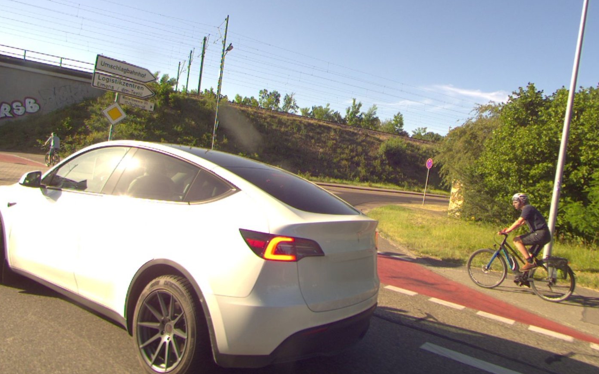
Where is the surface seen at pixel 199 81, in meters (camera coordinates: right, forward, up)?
(-12.18, 53.03, 12.42)

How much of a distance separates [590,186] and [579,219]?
6.06ft

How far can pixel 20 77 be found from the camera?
37.7 meters

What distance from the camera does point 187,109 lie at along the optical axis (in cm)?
4042

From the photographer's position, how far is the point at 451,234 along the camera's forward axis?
43.9 ft

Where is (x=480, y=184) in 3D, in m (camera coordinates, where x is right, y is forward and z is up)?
(6.52, 14.83, 0.07)

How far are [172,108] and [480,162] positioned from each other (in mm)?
29810

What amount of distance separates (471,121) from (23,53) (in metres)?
36.8

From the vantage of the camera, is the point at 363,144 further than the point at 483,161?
Yes

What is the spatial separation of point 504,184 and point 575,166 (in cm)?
232

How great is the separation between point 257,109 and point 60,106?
927 inches

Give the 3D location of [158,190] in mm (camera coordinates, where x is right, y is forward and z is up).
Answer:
(-1169, 3660, -24)

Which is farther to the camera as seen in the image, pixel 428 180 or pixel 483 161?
pixel 428 180

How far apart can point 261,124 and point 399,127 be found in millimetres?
28848

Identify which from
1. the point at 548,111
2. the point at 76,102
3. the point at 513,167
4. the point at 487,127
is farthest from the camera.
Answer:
the point at 76,102

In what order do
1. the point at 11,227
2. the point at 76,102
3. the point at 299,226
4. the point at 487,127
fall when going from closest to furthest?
1. the point at 299,226
2. the point at 11,227
3. the point at 487,127
4. the point at 76,102

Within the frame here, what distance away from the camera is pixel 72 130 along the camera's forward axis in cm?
3342

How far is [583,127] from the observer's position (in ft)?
43.1

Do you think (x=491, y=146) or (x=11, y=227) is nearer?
(x=11, y=227)

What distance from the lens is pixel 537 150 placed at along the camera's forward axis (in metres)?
13.5

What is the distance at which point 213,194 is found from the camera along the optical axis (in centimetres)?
307

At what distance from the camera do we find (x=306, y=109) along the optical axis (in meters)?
59.6

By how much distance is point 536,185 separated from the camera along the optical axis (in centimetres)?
1345
